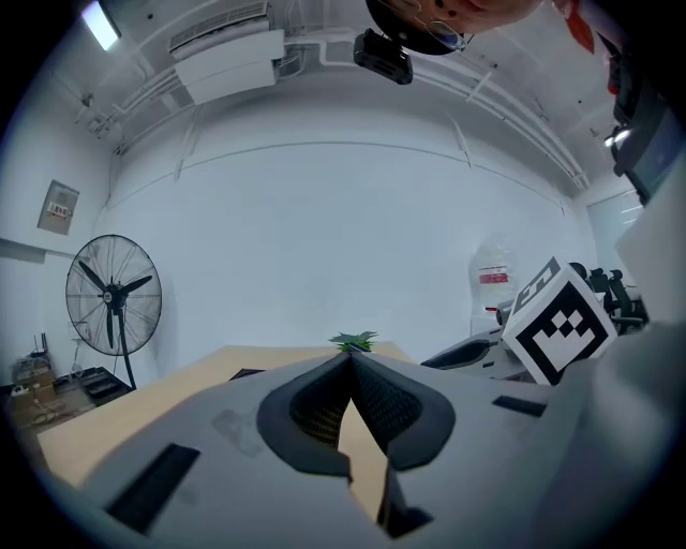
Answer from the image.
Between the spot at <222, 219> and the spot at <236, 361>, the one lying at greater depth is the spot at <222, 219>.
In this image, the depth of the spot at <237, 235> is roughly 34 inches.
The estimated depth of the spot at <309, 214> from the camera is 36 inches.
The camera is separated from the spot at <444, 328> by 36 inches.
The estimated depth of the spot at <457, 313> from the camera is 37 inches.
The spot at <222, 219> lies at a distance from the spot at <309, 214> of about 23 inches.
